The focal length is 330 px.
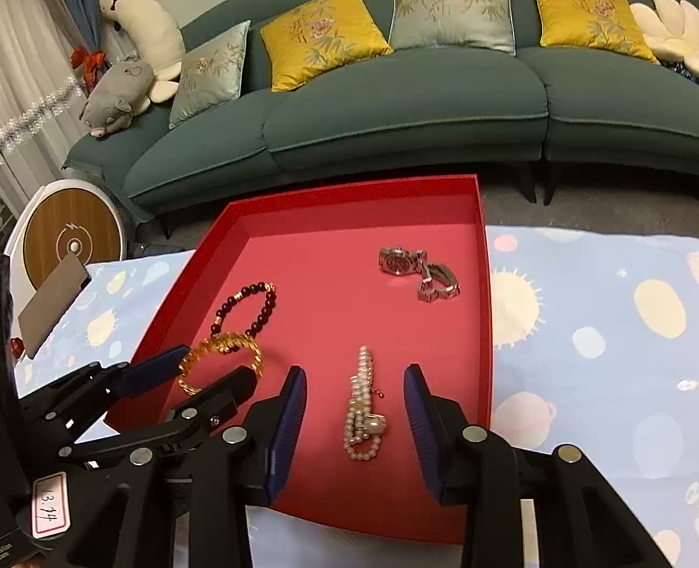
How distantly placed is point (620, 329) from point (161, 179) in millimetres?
1187

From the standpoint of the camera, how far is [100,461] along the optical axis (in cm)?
8.4

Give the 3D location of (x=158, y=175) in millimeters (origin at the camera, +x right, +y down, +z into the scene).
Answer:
(-653, -372, 928)

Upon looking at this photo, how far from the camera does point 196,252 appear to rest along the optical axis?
26.9cm

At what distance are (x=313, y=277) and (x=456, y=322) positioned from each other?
0.126 m

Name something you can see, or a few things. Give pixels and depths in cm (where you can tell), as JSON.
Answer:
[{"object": "red tray", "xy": [485, 315]}, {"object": "pearl bracelet", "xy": [364, 413]}, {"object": "gold bangle", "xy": [222, 359]}, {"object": "dark bead bracelet", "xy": [246, 306]}, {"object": "silver watch", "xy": [416, 266], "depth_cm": 23.9}]

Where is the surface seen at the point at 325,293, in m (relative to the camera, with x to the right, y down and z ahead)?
(-0.019, 0.008, 0.258)

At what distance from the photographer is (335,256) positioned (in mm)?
282

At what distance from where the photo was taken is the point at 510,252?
0.748 ft

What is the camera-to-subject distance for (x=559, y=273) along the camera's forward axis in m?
0.201

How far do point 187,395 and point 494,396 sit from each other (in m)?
0.223

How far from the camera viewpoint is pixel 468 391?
173mm

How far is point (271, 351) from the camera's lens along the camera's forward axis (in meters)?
0.235

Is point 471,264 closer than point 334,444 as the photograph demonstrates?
No

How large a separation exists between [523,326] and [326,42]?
3.493ft

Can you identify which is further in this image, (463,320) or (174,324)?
(174,324)

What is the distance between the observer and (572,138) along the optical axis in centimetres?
55.6

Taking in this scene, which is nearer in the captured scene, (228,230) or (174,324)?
(174,324)
